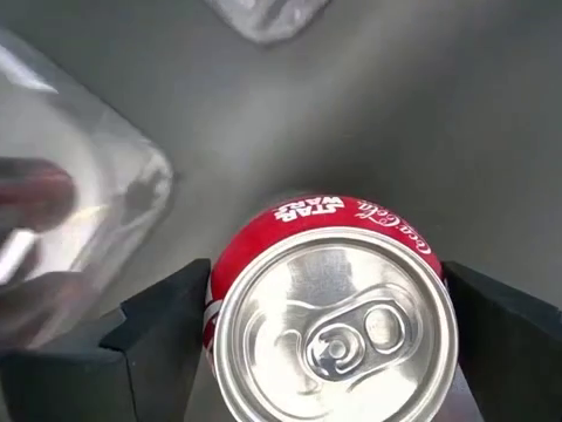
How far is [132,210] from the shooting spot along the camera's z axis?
233 mm

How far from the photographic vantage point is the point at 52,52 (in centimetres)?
22.5

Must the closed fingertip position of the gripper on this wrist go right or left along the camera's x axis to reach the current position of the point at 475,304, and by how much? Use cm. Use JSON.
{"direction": "right", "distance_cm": 3.1}

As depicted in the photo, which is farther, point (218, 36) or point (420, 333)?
point (218, 36)

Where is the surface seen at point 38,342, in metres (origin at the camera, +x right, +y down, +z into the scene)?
(-0.156, 0.085, 0.244)

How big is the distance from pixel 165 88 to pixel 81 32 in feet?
0.190

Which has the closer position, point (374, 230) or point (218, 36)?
point (374, 230)

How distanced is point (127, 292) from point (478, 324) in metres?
0.214

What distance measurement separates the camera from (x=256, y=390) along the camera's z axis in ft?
0.271

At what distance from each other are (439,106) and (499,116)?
1.44 inches

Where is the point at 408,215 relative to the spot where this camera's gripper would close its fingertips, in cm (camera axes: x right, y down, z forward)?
(6.5, -1.8, 12.1)

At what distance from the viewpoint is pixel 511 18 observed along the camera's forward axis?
215 millimetres

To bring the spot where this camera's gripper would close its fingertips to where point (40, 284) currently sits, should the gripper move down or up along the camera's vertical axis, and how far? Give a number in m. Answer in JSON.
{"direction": "down", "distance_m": 0.026}

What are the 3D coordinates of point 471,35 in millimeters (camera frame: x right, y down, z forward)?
(111, -102, 217)

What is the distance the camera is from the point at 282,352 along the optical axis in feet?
0.276

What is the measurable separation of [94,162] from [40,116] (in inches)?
1.63

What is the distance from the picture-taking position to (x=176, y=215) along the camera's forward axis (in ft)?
0.771

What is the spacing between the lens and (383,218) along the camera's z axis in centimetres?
9.0

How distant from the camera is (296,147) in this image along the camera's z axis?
0.747ft

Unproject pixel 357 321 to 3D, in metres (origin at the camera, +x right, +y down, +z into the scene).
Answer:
(0.017, 0.025, 0.084)

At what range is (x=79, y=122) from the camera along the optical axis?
228 millimetres

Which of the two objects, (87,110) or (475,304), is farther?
(87,110)

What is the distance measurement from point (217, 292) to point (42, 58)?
21.3 cm

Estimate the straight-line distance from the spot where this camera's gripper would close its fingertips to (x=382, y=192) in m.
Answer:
0.133

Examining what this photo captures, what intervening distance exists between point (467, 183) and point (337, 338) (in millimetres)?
180
